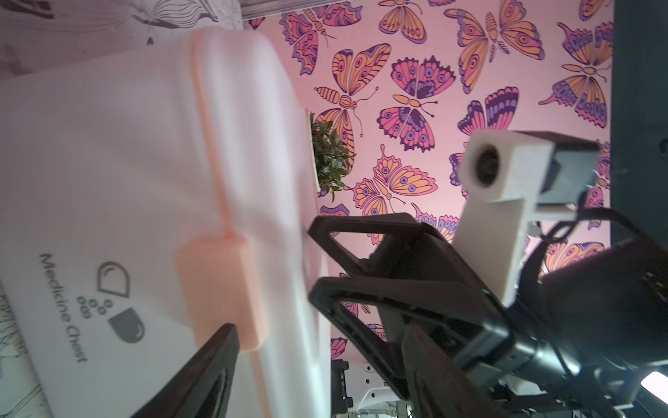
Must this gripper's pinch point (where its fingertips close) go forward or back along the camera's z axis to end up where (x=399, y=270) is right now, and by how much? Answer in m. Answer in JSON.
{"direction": "forward", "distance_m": 0.088}

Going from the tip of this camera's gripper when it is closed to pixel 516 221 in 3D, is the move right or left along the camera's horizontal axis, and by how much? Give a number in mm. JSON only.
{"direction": "right", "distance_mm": 97}

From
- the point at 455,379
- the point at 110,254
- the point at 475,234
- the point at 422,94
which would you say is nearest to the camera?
the point at 455,379

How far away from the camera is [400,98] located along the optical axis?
63.3cm

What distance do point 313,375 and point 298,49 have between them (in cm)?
69.6

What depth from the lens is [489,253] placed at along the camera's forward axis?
133 millimetres

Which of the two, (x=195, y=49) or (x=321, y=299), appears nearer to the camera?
(x=195, y=49)

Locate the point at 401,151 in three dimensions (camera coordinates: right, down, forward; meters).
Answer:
(0.219, -0.141, 0.653)

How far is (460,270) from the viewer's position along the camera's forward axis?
13.8cm

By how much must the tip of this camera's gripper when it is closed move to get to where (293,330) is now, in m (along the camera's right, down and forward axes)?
(-0.014, 0.004, 0.015)

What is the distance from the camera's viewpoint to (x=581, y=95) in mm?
611

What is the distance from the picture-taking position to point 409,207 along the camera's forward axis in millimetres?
675

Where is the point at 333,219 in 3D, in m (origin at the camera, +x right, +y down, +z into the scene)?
(0.008, 0.010, 0.163)

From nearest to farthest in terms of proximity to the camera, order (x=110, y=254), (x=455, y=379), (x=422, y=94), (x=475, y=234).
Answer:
(x=455, y=379) < (x=110, y=254) < (x=475, y=234) < (x=422, y=94)

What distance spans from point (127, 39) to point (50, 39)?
7.6 cm

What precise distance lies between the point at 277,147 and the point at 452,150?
2.236ft

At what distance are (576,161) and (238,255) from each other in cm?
15.5

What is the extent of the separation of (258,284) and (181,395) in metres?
0.044

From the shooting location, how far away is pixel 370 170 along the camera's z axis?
2.178ft

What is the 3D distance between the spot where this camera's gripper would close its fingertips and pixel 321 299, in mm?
23

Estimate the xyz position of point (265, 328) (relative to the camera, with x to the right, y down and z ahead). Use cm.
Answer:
(-2.5, 5.2, 10.5)

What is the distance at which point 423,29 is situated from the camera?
0.607 metres

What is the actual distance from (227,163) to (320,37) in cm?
67.1

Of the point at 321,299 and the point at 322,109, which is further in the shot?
the point at 322,109

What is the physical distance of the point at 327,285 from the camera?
4.55 inches

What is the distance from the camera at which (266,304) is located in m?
0.104
